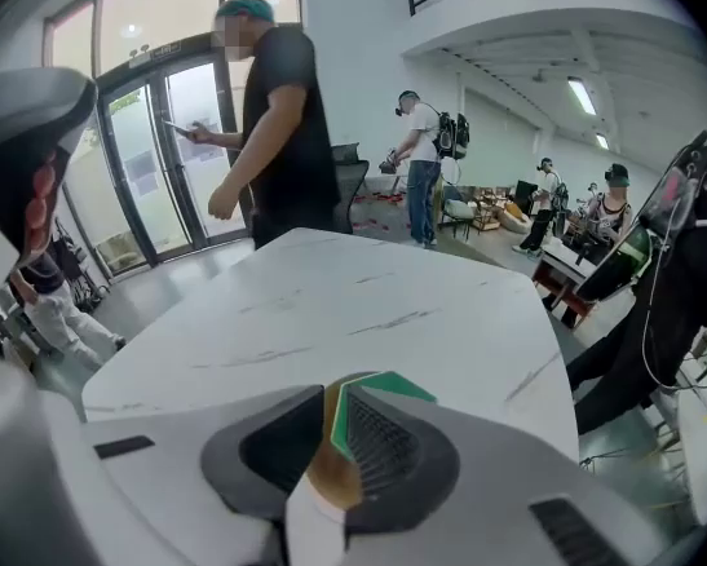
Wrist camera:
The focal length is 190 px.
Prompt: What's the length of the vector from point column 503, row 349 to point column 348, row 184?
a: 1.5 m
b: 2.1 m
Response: a

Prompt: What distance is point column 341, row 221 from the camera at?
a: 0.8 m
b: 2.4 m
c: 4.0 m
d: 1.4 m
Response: d

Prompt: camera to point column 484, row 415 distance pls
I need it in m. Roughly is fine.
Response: 0.2 m

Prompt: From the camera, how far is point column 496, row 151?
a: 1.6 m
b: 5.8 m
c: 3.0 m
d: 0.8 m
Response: c

